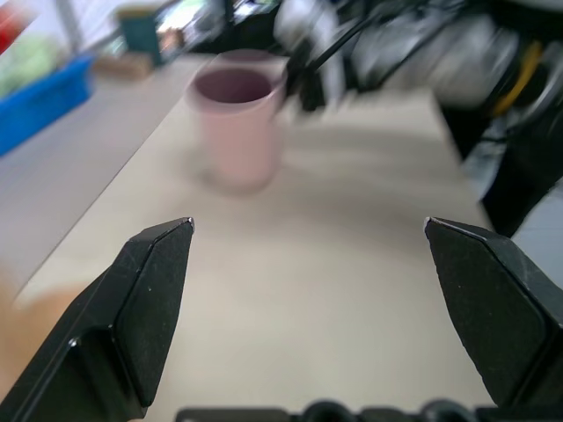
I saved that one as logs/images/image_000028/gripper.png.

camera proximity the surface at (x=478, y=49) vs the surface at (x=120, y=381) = surface at (x=120, y=381)
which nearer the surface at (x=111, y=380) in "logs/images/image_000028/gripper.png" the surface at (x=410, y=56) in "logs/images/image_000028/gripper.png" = surface at (x=111, y=380) in "logs/images/image_000028/gripper.png"
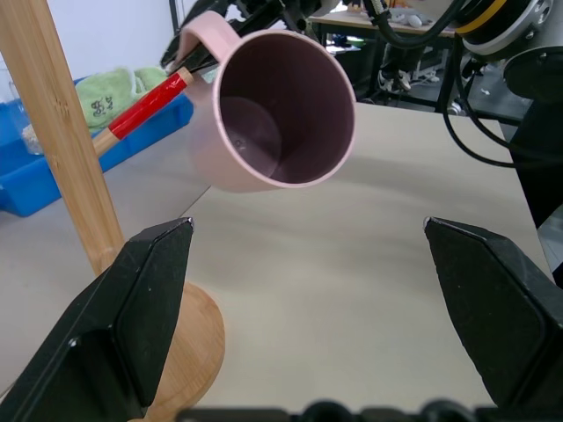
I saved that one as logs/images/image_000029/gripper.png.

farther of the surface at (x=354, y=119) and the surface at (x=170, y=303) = surface at (x=354, y=119)
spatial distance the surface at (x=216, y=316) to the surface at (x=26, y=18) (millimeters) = 241
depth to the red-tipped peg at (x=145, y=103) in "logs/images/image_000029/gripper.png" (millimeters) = 219
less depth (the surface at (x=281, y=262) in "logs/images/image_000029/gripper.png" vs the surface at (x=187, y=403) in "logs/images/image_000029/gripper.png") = surface at (x=187, y=403) in "logs/images/image_000029/gripper.png"
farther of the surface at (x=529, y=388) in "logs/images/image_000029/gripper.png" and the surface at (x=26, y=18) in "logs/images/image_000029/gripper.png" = surface at (x=26, y=18) in "logs/images/image_000029/gripper.png"
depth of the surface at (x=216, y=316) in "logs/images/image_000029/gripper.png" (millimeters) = 301
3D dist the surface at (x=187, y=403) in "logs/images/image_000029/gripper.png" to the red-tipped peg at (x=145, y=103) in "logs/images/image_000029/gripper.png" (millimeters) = 211
